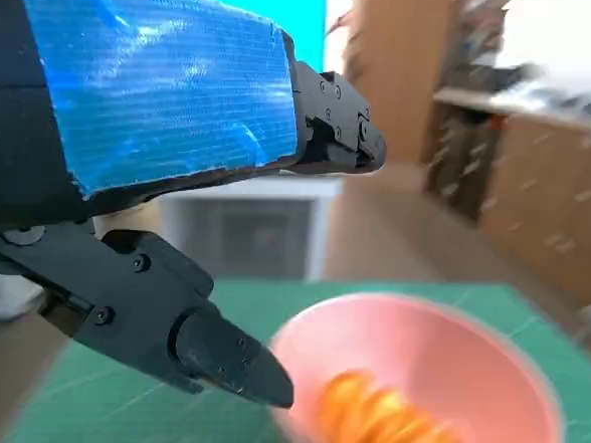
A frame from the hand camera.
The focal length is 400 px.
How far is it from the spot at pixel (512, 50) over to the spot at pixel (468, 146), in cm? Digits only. 75.7
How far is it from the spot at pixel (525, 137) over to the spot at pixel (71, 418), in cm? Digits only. 251.0
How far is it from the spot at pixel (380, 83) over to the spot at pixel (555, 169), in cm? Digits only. 192.8
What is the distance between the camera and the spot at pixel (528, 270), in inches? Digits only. 84.4
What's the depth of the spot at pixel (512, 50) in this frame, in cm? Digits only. 282.3
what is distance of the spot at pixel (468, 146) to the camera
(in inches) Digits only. 111.1
